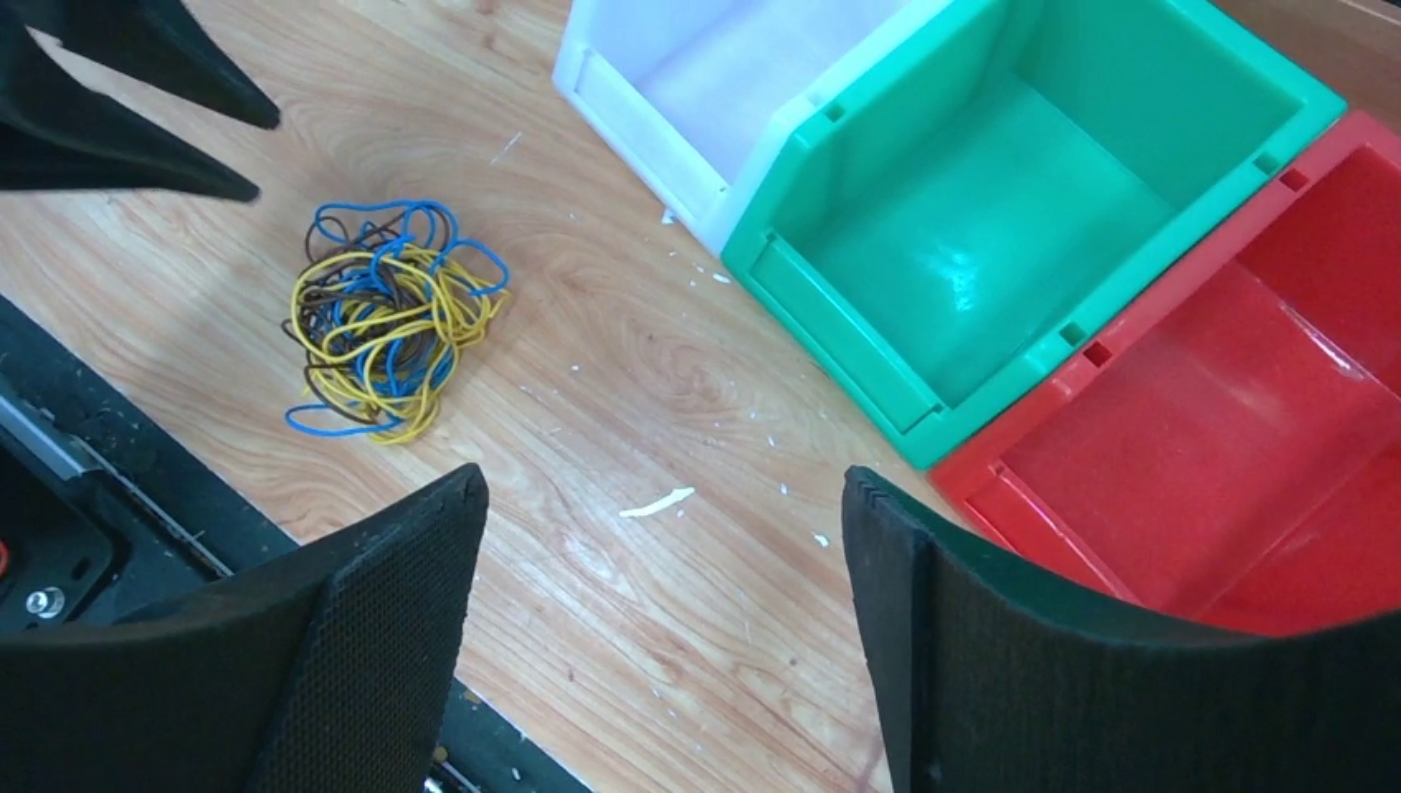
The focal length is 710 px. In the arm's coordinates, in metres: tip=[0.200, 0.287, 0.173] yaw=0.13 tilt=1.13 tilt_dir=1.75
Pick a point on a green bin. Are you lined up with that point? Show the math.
Green bin: at (1023, 164)
Where the gripper would land if it went straight down: (723, 535)
Offset right in the image ≈ 0.139 m
Offset up in the image ≈ 0.163 m
Image right, in the arm's axes = (cos(yaw), sin(yaw)) = (cos(0.13), sin(0.13)) = (0.992, 0.130)
Image up, in the arm's axes = (-sin(yaw), cos(yaw)) = (-0.130, 0.992)
Move = offset right × image right + offset up × image up = 0.139 × (0.992, 0.130) + 0.163 × (-0.130, 0.992) = (0.117, 0.180) m
New position = tip + move = (0.200, 0.287) + (0.117, 0.180) = (0.317, 0.467) m
Length of the move = √(0.117² + 0.180²) = 0.215 m
Lined up (within 0.02 m)? 0.215 ≥ 0.02, so no
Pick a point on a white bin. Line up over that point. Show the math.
White bin: at (693, 78)
Where the gripper would land if it went straight down: (723, 535)
Offset right in the image ≈ -0.011 m
Offset up in the image ≈ 0.222 m
Image right, in the arm's axes = (cos(yaw), sin(yaw)) = (cos(0.13), sin(0.13)) = (0.992, 0.130)
Image up, in the arm's axes = (-sin(yaw), cos(yaw)) = (-0.130, 0.992)
Move = offset right × image right + offset up × image up = -0.011 × (0.992, 0.130) + 0.222 × (-0.130, 0.992) = (-0.040, 0.219) m
New position = tip + move = (0.200, 0.287) + (-0.040, 0.219) = (0.160, 0.506) m
Length of the move = √((-0.040)² + 0.219²) = 0.223 m
Lined up before moving (within 0.02 m)? 0.223 ≥ 0.02, so no
